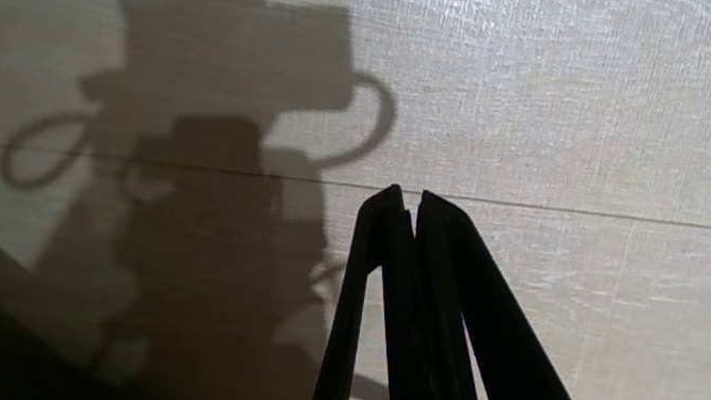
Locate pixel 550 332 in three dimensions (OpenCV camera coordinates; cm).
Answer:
(14.0, 9.5, 48.8)

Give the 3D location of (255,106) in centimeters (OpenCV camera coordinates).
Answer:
(-6.2, -5.9, 43.5)

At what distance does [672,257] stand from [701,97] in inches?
4.34

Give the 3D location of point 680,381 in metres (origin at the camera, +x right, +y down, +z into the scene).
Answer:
(0.243, 0.135, 0.503)

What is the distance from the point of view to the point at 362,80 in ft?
1.407

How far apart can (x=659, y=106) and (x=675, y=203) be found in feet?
0.225

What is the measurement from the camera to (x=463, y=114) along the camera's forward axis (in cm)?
43.6

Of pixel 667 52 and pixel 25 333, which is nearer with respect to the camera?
pixel 667 52

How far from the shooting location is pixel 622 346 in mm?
493

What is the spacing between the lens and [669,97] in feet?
1.415

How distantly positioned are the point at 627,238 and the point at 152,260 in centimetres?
32.4

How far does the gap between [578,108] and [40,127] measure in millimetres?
341

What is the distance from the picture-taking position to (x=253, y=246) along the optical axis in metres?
0.468

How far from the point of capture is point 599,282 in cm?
47.5

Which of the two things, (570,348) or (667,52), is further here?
(570,348)

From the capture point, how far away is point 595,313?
484 millimetres

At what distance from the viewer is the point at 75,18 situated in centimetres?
41.8

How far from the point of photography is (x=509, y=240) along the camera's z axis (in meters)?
0.464

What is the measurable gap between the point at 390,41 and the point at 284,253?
157 mm

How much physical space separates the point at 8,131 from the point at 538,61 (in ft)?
1.104
